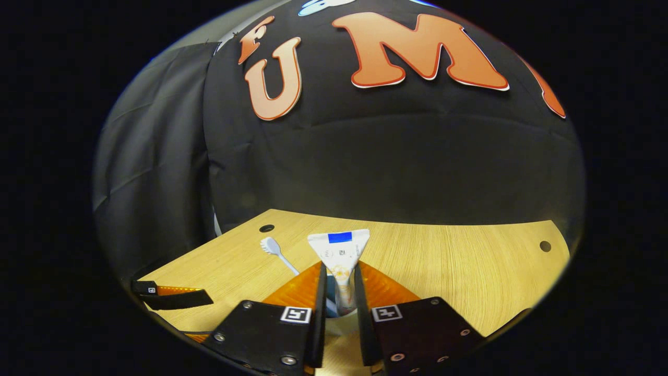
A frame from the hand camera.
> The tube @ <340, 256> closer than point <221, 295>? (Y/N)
Y
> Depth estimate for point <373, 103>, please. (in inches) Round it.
Roughly 13 in.
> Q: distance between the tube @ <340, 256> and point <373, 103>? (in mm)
Somewhere around 354 mm.
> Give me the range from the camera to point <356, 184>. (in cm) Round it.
I'd estimate 44 cm.
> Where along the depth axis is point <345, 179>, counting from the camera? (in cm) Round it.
That's 45 cm.
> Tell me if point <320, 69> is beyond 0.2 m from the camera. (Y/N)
Y
